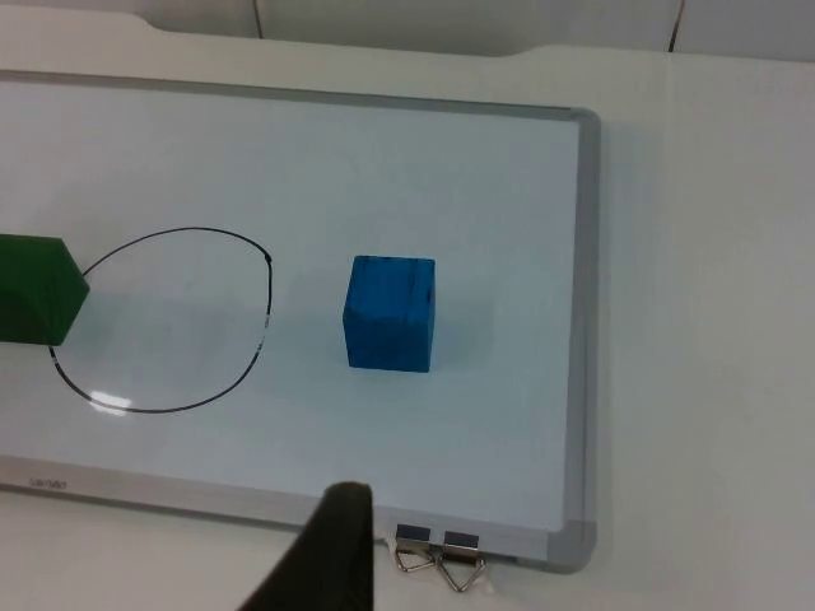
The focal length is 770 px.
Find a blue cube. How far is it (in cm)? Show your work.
Position in the image: (389, 312)
Endpoints: (385, 369), (392, 257)
Span in pixels = √((392 − 385)² + (369 − 257)²) = 112 px
True span ≈ 6.7 cm
Depth = focal length × true span / span in pixels = 770 × 6.7 / 112 = 46.1 cm
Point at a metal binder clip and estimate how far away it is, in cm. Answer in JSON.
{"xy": [414, 537], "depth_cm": 39.4}
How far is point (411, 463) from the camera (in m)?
0.427
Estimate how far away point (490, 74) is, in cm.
68.2
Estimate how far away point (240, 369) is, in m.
0.472
